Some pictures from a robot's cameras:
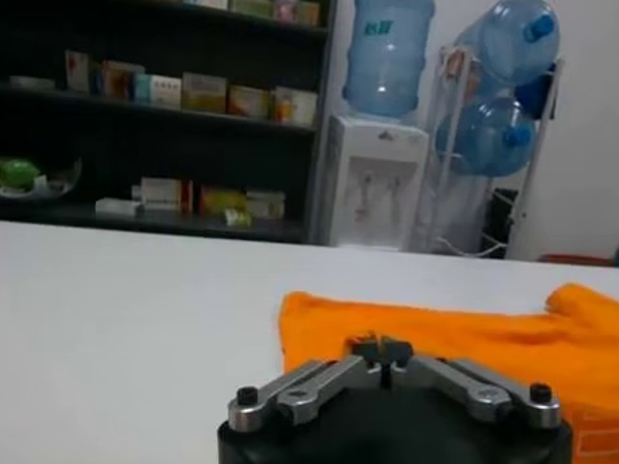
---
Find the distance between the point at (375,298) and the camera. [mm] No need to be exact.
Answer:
499
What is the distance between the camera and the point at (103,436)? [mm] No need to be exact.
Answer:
291
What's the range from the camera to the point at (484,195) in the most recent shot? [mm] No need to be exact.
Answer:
1952
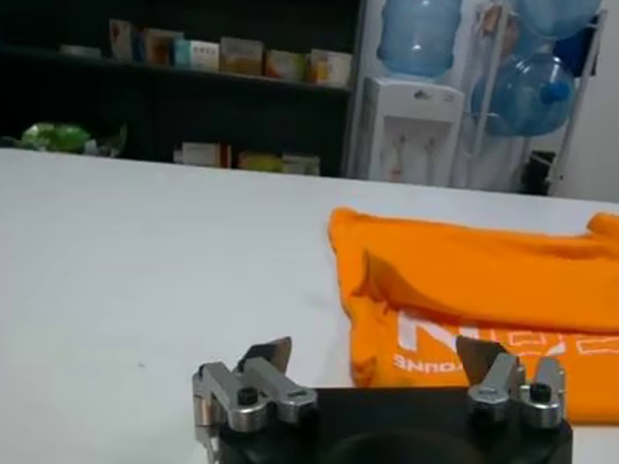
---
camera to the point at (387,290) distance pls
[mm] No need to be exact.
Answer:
328
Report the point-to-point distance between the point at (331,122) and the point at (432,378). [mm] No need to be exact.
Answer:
1639
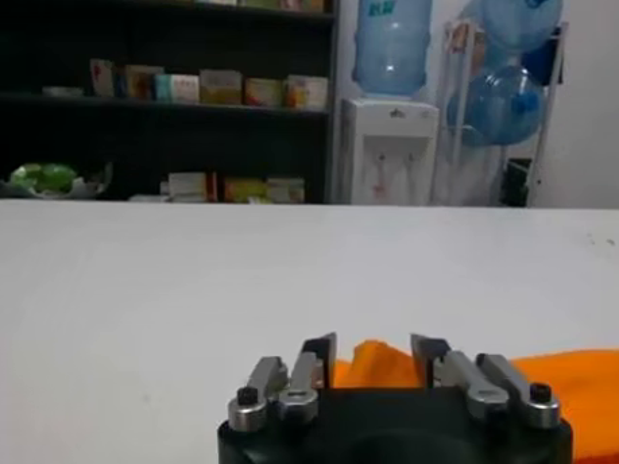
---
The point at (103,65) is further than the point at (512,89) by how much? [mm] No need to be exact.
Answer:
227
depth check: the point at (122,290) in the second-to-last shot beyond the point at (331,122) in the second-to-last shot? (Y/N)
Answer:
N
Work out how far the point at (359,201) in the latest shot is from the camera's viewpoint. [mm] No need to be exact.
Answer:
1613
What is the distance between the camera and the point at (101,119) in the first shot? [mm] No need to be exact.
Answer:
1705
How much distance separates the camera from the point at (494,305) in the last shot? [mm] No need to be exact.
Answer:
410
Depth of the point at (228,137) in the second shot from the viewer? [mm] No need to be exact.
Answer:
1833
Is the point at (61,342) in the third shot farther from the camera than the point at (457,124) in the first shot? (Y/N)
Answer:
N
